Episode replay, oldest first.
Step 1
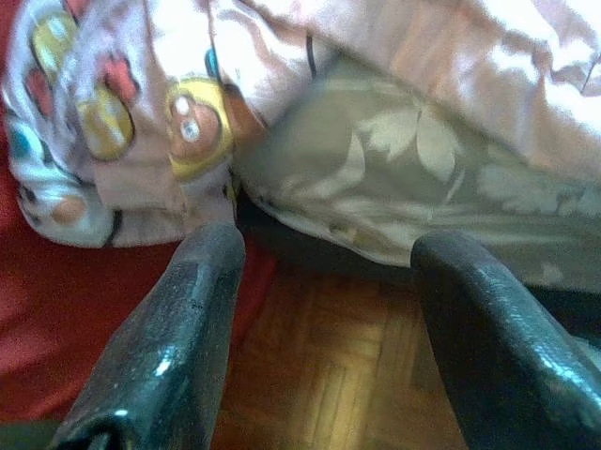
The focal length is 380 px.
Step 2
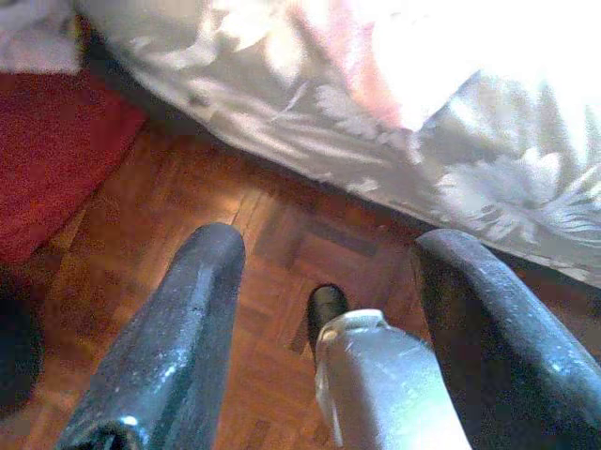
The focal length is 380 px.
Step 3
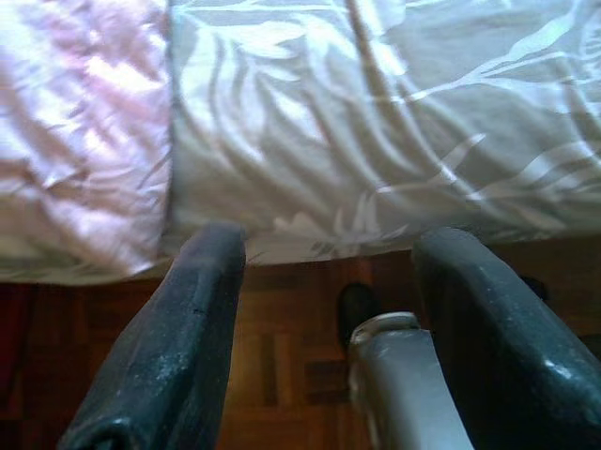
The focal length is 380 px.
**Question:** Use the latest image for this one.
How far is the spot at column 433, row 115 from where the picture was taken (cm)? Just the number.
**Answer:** 24.3

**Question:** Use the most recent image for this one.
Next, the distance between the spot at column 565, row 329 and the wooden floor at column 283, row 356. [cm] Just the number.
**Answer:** 66.2

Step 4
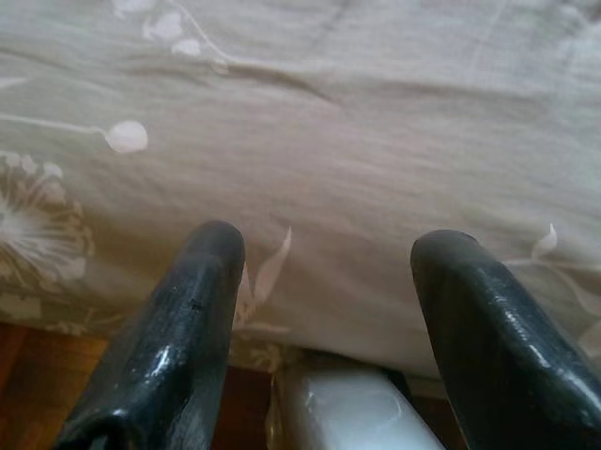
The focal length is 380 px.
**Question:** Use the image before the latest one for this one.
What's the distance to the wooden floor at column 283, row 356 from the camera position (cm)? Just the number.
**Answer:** 68.0

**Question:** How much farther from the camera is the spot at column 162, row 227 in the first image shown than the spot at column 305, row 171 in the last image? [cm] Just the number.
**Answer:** 18.4

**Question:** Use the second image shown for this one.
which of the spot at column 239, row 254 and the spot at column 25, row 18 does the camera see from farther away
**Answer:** spot at column 25, row 18

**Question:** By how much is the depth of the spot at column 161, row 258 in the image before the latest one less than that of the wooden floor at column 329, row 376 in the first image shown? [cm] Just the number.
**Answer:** 35.6

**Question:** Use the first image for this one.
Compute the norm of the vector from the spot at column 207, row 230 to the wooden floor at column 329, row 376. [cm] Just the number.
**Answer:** 59.3

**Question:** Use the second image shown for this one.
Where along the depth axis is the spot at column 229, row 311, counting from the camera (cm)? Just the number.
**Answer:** 8.6

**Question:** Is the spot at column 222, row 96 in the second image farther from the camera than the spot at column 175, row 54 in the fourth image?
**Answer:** yes

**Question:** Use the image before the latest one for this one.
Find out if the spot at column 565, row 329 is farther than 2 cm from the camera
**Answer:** yes

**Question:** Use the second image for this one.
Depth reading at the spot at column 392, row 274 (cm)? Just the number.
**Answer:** 65.4

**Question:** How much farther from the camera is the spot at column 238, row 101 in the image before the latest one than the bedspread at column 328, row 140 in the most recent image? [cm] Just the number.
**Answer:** 4.2

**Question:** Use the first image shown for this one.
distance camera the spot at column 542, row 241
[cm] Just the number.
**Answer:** 29.9

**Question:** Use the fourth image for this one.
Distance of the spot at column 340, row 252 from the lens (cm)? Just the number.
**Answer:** 19.2

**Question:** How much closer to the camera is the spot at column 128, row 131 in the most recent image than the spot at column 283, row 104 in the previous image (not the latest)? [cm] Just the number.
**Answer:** 4.6

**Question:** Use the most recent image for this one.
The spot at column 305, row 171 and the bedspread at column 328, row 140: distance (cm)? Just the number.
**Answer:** 2.1

